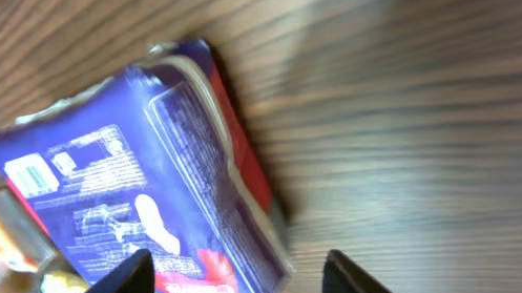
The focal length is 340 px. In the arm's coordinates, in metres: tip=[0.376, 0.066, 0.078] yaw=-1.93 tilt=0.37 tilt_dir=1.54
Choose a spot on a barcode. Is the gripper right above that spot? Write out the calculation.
Barcode: at (30, 174)
Where the gripper would land: (297, 132)
Error right in the image ≈ -0.115 m
Error up in the image ≈ -0.018 m
Image right, in the arm's axes = (cos(yaw), sin(yaw)) = (cos(-1.93), sin(-1.93)) = (-0.352, -0.936)
Image up, in the arm's axes = (-sin(yaw), cos(yaw)) = (0.936, -0.352)
Move = error right * image right + error up * image up = -0.115 * (-0.352, -0.936) + (-0.018) * (0.936, -0.352) = (0.024, 0.114) m
Goal = tip + move = (0.376, 0.066) + (0.024, 0.114) = (0.400, 0.180) m
Distance to move = sqrt(0.024^2 + 0.114^2) = 0.116 m
Lined up (within 0.02 m)? 0.116 >= 0.02, so no
